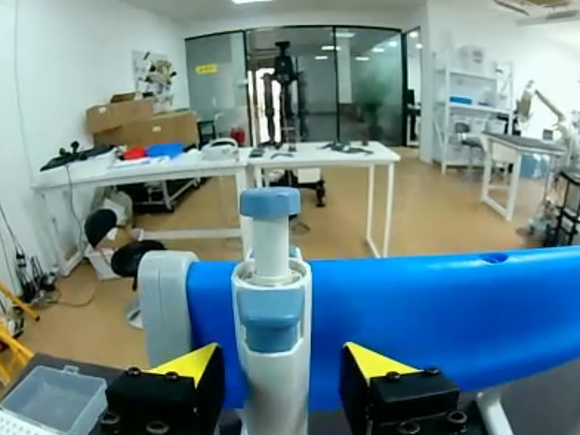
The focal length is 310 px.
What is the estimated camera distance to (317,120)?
5513mm

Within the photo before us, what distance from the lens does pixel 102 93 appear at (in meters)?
2.786

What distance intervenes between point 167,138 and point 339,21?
3.957 metres

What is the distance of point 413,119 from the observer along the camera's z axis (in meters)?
5.306

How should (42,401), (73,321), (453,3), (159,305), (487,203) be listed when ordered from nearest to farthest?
(159,305)
(42,401)
(73,321)
(487,203)
(453,3)

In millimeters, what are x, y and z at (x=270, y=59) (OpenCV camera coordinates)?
(-340, -2836, 5147)

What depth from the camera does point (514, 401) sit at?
27.3 centimetres

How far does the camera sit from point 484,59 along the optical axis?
346.8 cm

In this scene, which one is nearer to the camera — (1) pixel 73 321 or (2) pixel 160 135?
(1) pixel 73 321

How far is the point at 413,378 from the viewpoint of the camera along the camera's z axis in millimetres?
81

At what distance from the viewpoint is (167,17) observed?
417.4 cm

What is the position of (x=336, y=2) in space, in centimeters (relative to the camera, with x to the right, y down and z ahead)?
(77.8, -350.3, 420.3)

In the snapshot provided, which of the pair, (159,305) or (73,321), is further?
(73,321)

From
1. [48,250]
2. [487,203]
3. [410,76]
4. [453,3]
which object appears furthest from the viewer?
[410,76]

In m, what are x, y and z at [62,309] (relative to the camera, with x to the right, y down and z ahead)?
(-1.458, 0.582, 1.573)

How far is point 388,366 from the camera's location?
0.092 metres

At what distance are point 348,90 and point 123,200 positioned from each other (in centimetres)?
426.5

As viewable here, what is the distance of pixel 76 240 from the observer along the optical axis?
2.305m

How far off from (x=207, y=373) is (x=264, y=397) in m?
0.021

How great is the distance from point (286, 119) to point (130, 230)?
1.727 m

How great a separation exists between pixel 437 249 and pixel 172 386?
234.9 cm

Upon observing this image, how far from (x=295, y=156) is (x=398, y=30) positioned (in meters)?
4.773
